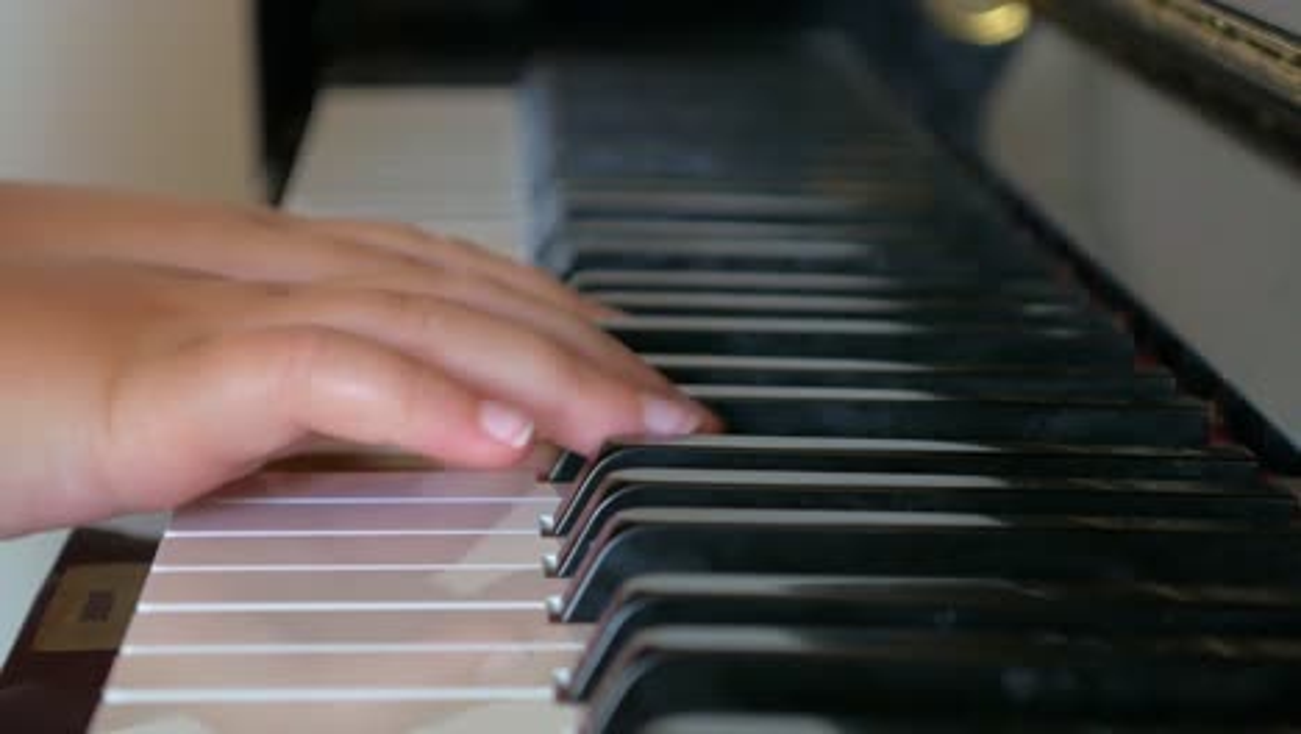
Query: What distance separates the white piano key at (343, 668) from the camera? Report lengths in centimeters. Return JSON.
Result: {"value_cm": 31.5}
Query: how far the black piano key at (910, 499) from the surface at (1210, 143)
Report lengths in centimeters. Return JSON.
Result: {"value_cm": 9.8}
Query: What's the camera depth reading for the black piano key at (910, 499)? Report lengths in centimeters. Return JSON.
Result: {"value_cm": 34.3}
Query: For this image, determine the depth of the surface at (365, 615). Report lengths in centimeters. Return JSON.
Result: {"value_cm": 32.9}
